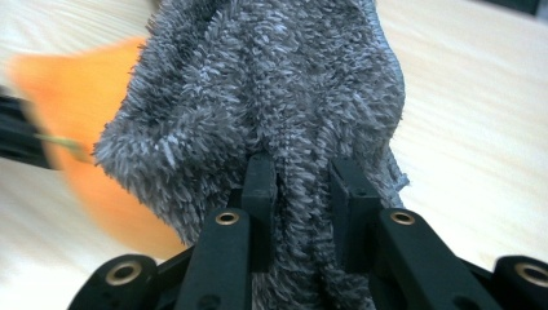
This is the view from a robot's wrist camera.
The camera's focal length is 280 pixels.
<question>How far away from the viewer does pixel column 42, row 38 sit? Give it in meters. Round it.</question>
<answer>about 0.30 m</answer>
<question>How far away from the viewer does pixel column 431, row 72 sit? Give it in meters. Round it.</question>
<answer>about 0.30 m</answer>
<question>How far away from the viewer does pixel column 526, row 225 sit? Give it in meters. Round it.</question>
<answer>about 0.22 m</answer>
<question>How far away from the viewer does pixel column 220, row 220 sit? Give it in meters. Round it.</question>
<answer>about 0.07 m</answer>
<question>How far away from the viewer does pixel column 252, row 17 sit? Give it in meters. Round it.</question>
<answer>about 0.13 m</answer>
